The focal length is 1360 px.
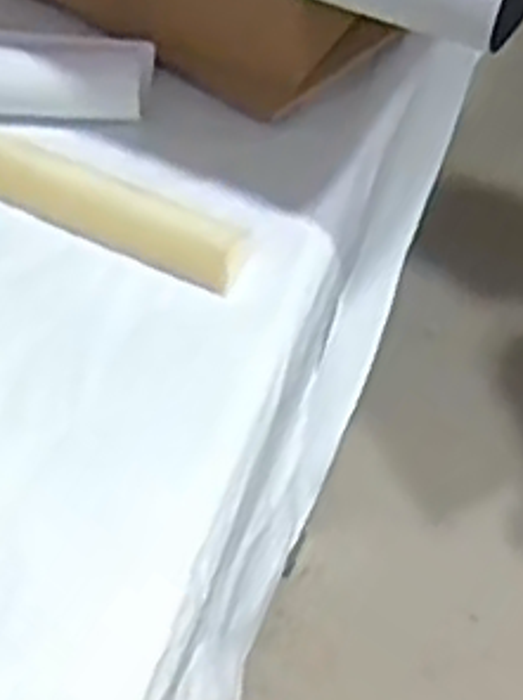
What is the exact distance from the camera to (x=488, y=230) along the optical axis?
1713 millimetres

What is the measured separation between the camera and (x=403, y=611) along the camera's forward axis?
1.39 metres

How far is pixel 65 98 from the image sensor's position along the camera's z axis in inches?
27.23

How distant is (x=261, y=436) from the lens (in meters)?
0.61

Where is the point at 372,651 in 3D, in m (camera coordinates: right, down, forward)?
(0.106, 0.293, 1.360)

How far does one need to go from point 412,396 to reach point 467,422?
6.4 cm

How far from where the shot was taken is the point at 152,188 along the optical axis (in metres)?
0.67

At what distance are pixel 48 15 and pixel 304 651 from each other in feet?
2.56

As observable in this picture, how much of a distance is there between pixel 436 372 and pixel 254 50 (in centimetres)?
86.1

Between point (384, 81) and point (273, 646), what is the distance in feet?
2.50

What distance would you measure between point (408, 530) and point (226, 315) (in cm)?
84.2

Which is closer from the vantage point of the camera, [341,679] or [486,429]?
[341,679]

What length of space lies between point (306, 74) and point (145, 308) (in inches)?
6.36

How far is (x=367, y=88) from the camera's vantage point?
0.73m

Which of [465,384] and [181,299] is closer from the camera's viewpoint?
[181,299]

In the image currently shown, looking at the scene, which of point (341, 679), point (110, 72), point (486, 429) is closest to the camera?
point (110, 72)

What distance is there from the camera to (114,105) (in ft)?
2.29

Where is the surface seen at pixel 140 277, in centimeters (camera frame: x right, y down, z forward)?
(-5.7, -3.4, 64.1)

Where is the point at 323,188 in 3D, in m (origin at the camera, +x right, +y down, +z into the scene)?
(0.032, -0.086, 0.722)

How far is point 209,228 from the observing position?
651 millimetres

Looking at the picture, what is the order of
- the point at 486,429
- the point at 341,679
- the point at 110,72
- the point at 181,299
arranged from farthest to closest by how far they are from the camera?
the point at 486,429, the point at 341,679, the point at 110,72, the point at 181,299

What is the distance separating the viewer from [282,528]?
0.62 meters

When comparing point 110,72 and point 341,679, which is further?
point 341,679
